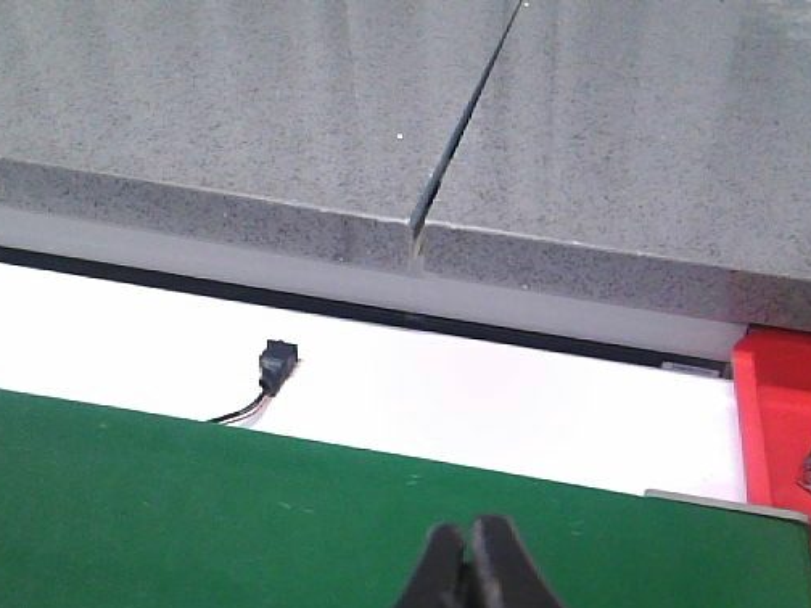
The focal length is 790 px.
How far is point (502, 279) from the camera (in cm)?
50.9
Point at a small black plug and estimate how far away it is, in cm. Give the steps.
Position in the image: (277, 361)
Edge pixels: (264, 388), (286, 344)
Size in pixels = √((286 − 264)² + (388 − 344)²) = 49 px
Real size ≈ 3.4 cm
Distance from the camera = focal length × real size / size in pixels = 790 × 3.4 / 49 = 54.8 cm
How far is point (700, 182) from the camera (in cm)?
54.8
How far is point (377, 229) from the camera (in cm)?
49.7
